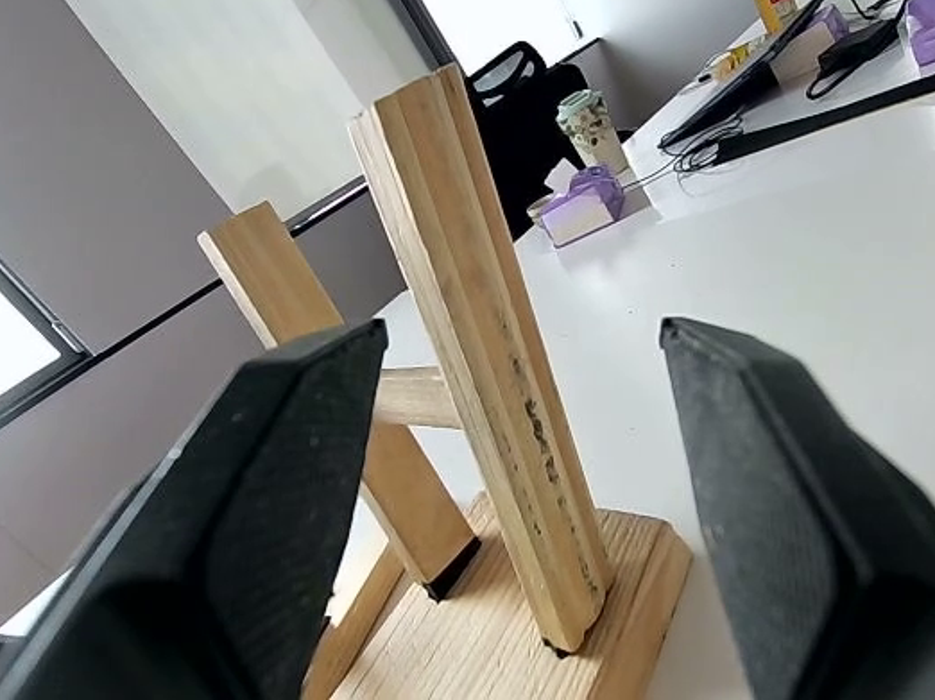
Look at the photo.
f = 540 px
Q: How wide does the wooden stick at (420, 145) measure? A rough figure will do.
A: Close to 4 cm.
Q: What's the range from the camera to the wooden stick at (420, 145)? A rough figure will do.
A: It's 16 cm away.
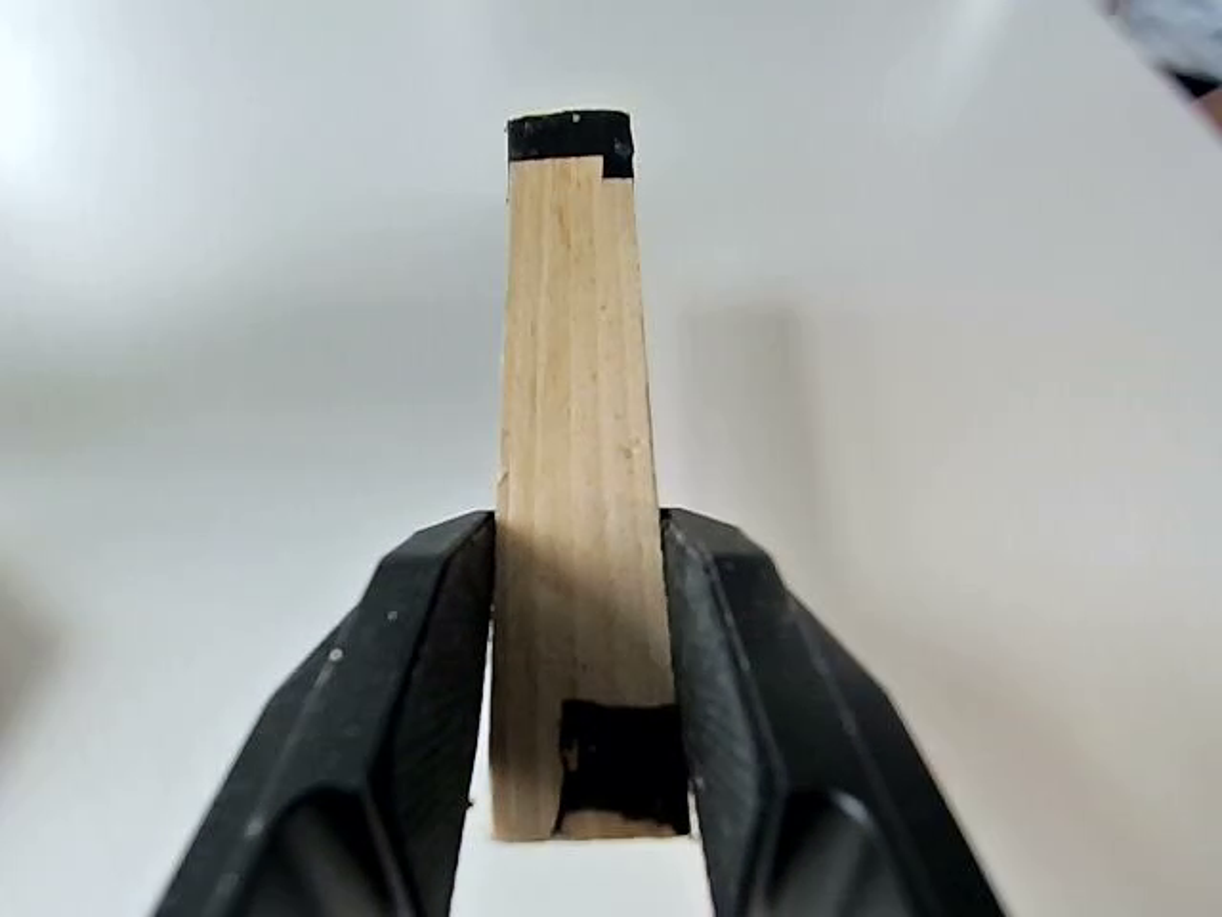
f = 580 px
Q: What's the range from the camera to the wooden stick? A rough figure will do.
A: It's 9 cm away.
